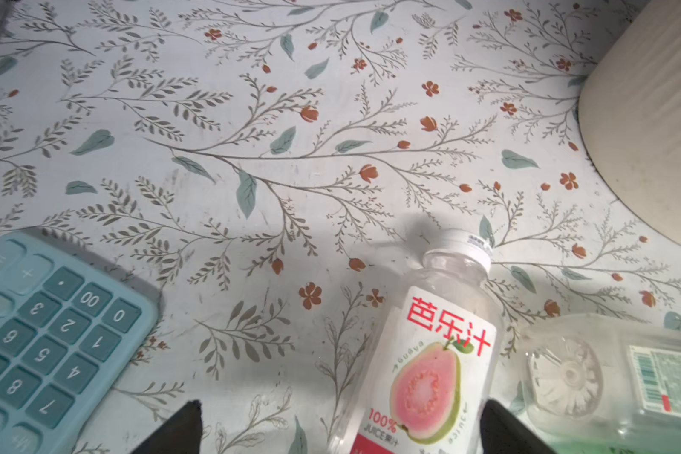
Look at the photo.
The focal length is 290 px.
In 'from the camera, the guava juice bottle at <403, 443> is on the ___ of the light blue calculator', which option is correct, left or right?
Right
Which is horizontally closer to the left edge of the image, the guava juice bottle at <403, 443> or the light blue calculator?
The light blue calculator
